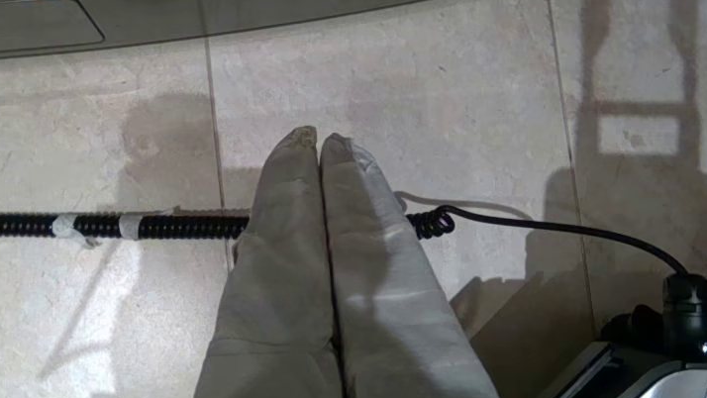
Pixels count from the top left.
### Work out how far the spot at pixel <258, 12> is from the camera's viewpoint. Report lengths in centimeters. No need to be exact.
It's about 55 cm away.

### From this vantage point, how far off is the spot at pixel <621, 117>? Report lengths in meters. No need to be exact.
The camera is 0.66 m from the spot at pixel <621, 117>.

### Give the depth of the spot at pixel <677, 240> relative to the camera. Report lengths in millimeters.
It's roughly 659 mm from the lens.

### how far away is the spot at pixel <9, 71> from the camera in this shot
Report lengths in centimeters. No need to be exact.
Around 56 cm.

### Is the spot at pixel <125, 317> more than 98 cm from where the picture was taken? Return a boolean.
False

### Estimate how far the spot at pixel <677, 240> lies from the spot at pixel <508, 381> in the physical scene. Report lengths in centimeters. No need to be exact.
They're about 21 cm apart.

